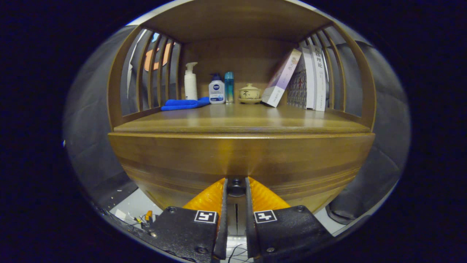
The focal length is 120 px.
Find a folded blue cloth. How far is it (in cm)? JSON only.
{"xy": [184, 104], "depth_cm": 32.7}
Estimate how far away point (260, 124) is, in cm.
14.1
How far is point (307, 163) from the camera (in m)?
0.134
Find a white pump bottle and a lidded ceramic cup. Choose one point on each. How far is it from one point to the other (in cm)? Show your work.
White pump bottle: pixel (190, 82), depth ≈ 36.3 cm
Lidded ceramic cup: pixel (250, 92), depth ≈ 37.1 cm
Difference in the image plane ≈ 21.7 cm
Depth difference = 37.1 − 36.3 = 0.8 cm
Straight-line distance = √(difference in the image plane² + depth difference²) = √(21.7² + 0.8²) = 21.7 cm
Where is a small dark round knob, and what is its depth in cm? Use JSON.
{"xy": [236, 186], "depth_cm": 12.3}
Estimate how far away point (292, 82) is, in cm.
36.6
